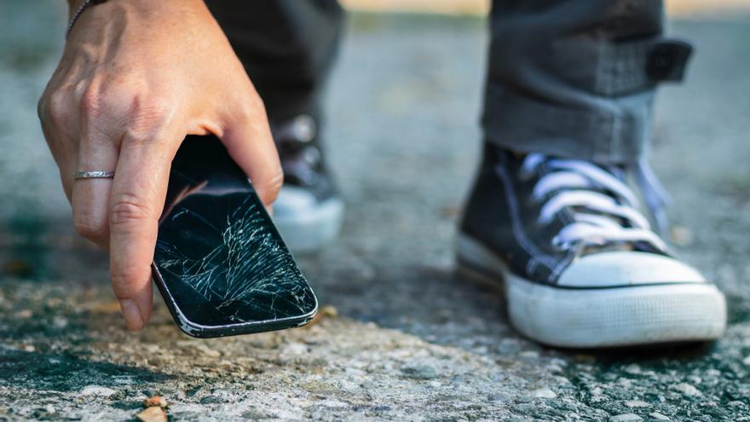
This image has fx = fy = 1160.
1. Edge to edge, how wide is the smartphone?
7.1 cm
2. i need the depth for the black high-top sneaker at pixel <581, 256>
72.1 cm
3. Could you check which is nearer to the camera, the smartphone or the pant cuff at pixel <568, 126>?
the smartphone
